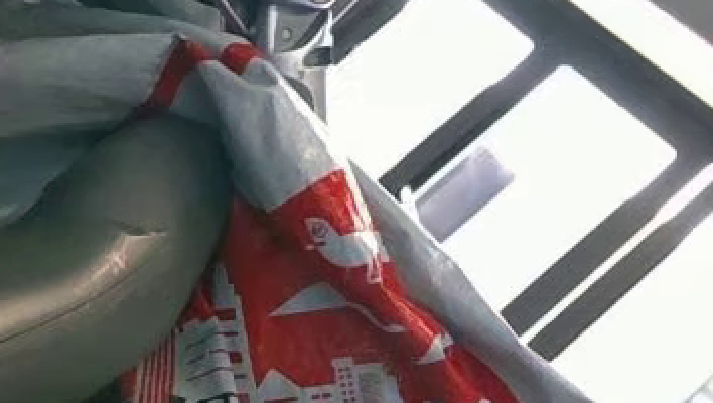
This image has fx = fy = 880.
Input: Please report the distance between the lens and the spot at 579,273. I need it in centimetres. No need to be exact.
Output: 270 cm
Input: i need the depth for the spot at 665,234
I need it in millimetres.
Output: 2693 mm
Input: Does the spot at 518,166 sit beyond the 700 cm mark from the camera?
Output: No
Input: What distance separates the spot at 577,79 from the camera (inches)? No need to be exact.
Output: 116 in
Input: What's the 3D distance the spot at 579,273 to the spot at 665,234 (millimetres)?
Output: 274 mm
